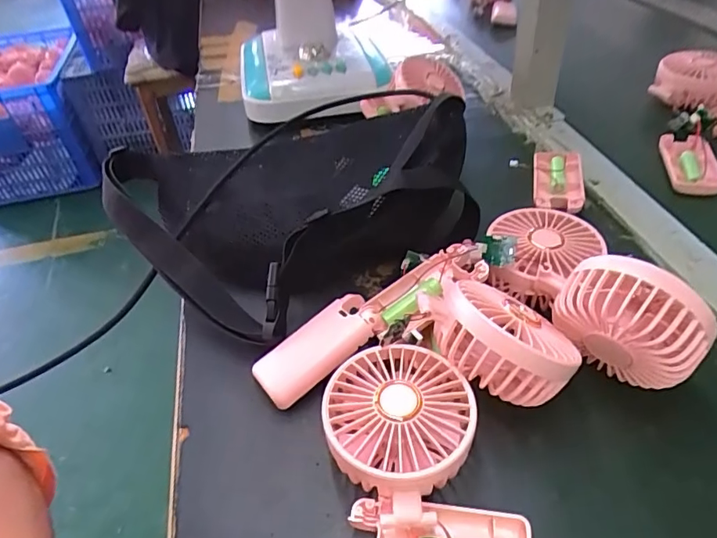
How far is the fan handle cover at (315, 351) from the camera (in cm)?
35.0
